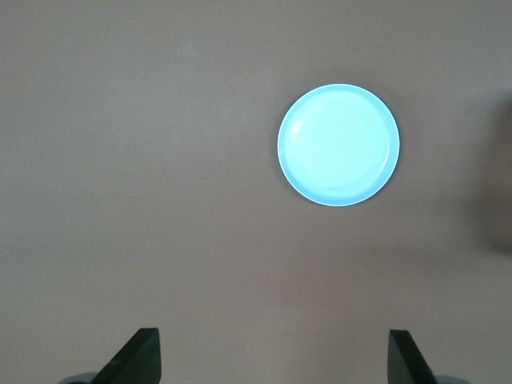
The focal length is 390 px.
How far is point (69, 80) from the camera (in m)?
0.625
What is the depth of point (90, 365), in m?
0.697
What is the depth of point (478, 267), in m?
0.623
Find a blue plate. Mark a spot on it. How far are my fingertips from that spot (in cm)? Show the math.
Where the fingertips would meet: at (273, 351), depth ≈ 16.4 cm
Blue plate: at (338, 140), depth ≈ 60.4 cm
Forward = object depth - fingertip depth = 60.4 - 16.4 = 44.0 cm
Right of the fingertips ≈ 7.3 cm
Down from the fingertips ≈ -16.3 cm
Distance = √(forward² + right² + down²) = √(44.0² + 7.3² + (-16.3)²) = 47.5 cm
